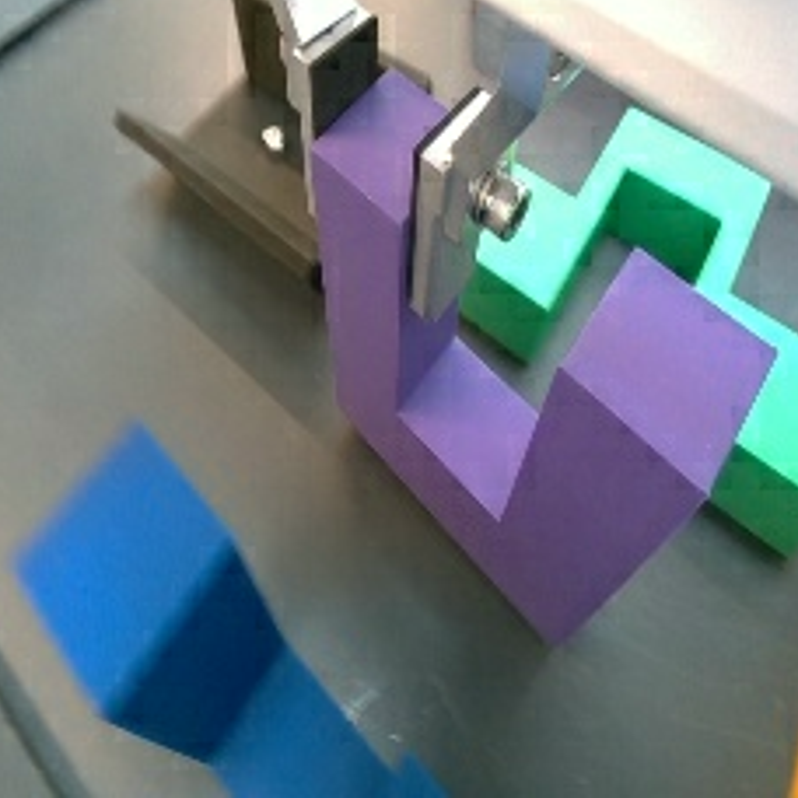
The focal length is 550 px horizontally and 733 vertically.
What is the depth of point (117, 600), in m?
0.096
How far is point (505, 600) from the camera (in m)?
0.190
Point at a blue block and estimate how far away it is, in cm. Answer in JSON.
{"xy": [148, 596], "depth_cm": 9.6}
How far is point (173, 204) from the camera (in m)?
0.279
